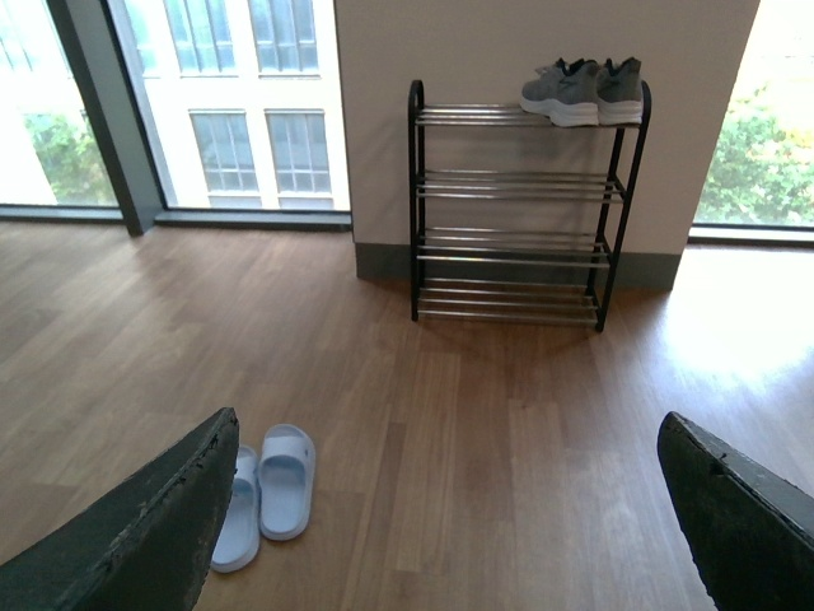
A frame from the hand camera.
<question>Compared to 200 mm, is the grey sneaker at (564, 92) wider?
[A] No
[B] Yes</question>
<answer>A</answer>
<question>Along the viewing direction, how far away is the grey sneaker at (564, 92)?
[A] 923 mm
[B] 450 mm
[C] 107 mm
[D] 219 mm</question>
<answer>A</answer>
